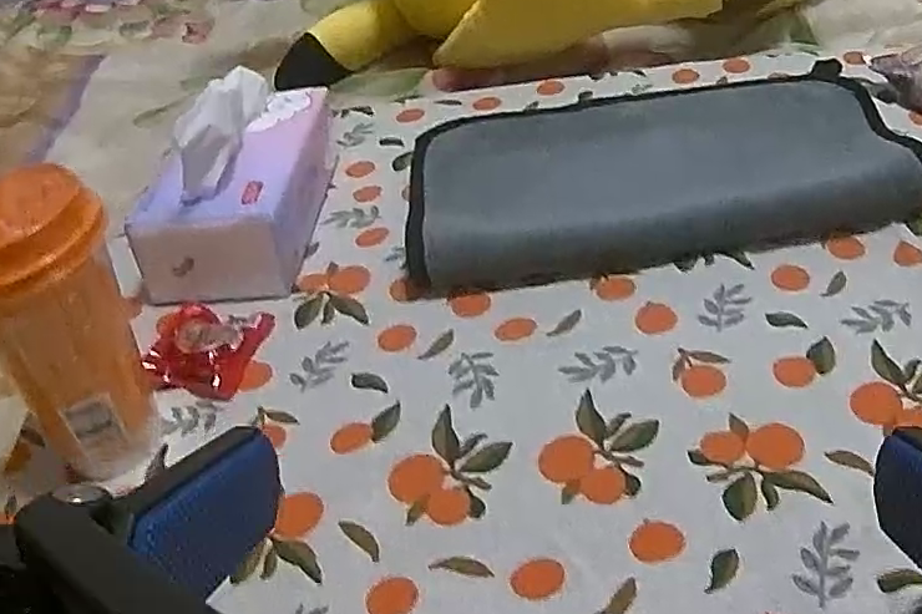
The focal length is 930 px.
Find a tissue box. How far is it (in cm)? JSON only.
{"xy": [233, 207], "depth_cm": 47.5}
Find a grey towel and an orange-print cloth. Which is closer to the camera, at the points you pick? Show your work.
Grey towel: pixel (663, 188), depth ≈ 53.1 cm
Orange-print cloth: pixel (576, 456), depth ≈ 39.0 cm
Comparison: 39.0 < 53.1
Closer: orange-print cloth
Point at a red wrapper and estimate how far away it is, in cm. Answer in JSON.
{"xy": [208, 350], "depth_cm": 44.4}
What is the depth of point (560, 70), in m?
0.746
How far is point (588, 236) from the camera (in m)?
0.493
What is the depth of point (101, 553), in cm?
8.0
